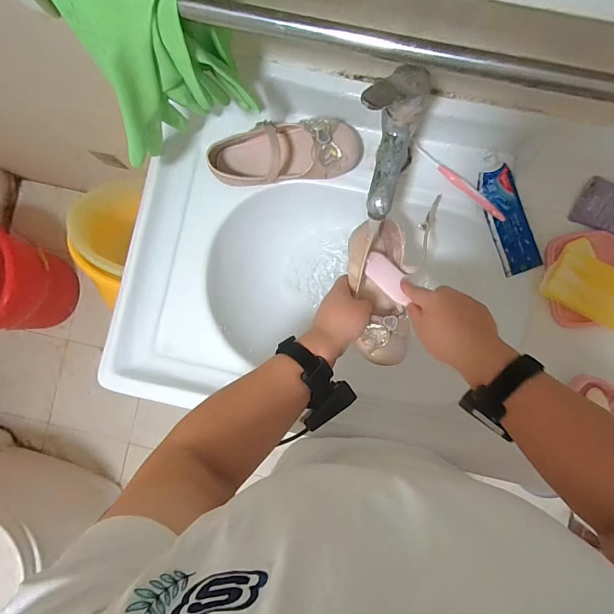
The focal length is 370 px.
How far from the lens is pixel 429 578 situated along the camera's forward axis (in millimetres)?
184

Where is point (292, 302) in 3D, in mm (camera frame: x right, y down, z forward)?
(-20, -4, 663)

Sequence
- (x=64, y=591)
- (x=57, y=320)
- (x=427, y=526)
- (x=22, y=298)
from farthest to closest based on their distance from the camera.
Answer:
(x=57, y=320) > (x=22, y=298) > (x=427, y=526) > (x=64, y=591)

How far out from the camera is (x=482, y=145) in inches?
20.23

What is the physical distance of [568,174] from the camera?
19.01 inches

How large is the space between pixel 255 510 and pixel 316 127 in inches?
18.04

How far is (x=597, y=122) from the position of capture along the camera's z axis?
0.453 meters

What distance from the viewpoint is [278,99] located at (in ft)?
1.779

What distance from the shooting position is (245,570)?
18.6cm

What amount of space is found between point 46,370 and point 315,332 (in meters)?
1.378

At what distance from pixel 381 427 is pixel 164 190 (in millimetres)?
465

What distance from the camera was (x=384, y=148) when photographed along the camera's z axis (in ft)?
1.444

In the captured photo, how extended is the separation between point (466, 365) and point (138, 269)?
450 millimetres

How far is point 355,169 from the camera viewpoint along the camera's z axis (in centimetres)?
55.0

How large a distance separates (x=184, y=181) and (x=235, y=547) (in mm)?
507

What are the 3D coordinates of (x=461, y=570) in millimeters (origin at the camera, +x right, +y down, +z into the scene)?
(87, 149, 187)

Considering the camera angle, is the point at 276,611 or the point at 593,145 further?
the point at 593,145

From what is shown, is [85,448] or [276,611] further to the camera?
[85,448]

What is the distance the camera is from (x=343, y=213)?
0.664 metres

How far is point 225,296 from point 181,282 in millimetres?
66

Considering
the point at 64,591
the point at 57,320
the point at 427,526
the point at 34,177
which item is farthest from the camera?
the point at 34,177

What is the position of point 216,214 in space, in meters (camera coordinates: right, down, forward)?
(-0.133, -0.137, 0.605)
